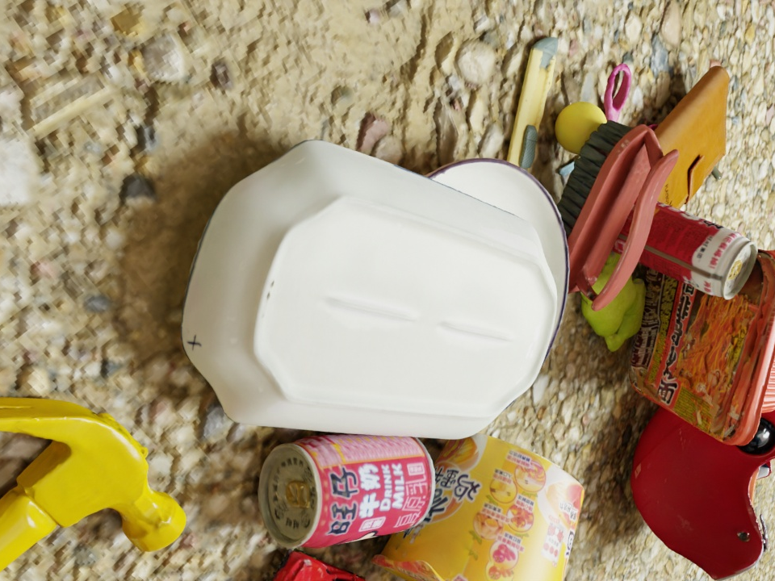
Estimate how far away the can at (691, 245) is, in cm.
60.8
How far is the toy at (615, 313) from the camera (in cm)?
67.8
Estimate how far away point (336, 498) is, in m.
0.43
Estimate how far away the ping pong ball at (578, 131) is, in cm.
57.4
